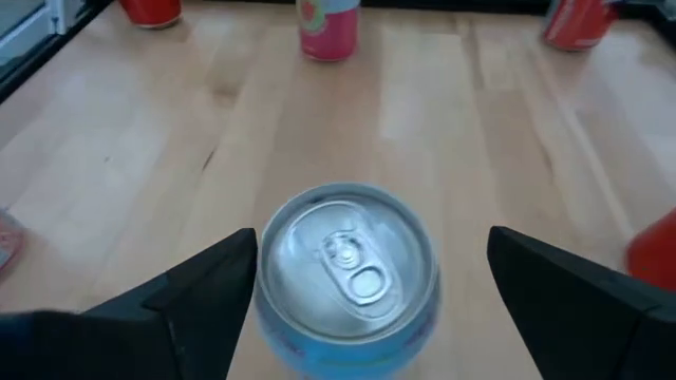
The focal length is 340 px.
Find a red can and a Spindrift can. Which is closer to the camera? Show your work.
Red can: pixel (581, 19), depth ≈ 35.6 cm
Spindrift can: pixel (349, 281), depth ≈ 9.7 cm
Comparison: 9.7 < 35.6
Closer to the camera: Spindrift can
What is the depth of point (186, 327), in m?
0.07
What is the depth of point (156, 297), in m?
0.07
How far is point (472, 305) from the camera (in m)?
0.21
